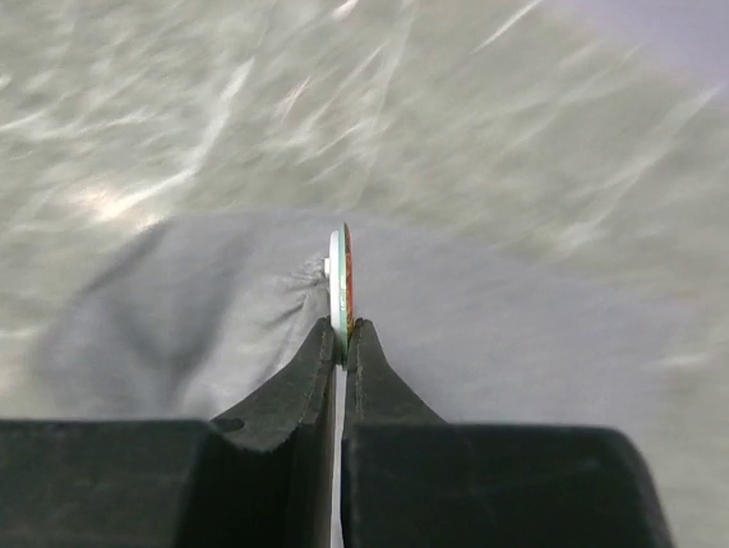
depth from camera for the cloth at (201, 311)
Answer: 33.4 cm
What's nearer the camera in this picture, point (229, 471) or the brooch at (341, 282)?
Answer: Point (229, 471)
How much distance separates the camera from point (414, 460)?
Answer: 3.2 cm
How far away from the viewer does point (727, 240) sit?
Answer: 39.2 cm
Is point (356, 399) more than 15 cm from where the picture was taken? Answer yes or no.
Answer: No
